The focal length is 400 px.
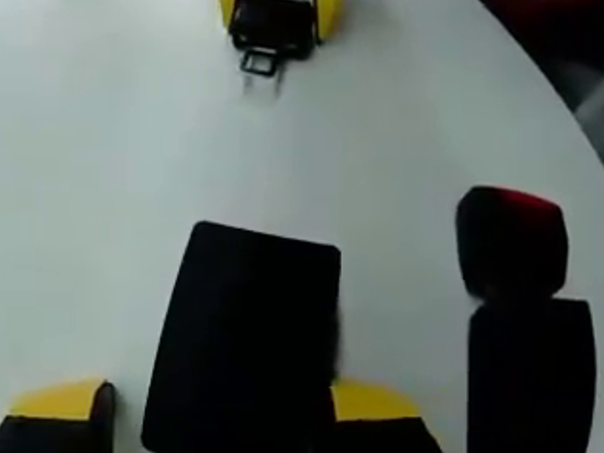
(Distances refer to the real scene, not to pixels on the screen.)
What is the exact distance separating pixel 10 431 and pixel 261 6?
25.1 cm

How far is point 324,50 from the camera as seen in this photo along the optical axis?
0.830 ft

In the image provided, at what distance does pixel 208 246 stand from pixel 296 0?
19.3 centimetres

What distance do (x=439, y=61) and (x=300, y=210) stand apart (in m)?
0.18

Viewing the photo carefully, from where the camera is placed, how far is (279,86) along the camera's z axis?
222 millimetres

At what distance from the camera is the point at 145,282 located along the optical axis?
5.60 inches

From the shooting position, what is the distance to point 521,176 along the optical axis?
215mm

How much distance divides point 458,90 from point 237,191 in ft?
0.58

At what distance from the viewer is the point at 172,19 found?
0.25m

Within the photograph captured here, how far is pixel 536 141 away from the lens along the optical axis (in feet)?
0.79

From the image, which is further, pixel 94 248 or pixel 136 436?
pixel 94 248

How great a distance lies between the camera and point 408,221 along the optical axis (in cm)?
18.1

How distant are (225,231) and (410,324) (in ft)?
0.27

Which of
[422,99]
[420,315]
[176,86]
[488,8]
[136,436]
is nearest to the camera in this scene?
[136,436]

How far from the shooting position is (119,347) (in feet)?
0.41

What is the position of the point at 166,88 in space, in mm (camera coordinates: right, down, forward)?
(-74, -77, 207)

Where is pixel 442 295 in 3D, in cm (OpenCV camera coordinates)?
(6.0, 2.9, 16.2)

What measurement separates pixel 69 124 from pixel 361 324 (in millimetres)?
172

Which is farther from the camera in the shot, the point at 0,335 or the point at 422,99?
the point at 422,99

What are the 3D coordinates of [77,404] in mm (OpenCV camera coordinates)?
(-52, 46, 82)

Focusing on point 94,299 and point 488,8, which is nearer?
point 94,299

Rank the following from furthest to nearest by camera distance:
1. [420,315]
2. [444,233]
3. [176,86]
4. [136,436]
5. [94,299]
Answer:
1. [176,86]
2. [444,233]
3. [420,315]
4. [94,299]
5. [136,436]

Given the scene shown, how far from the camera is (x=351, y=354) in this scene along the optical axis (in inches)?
5.58
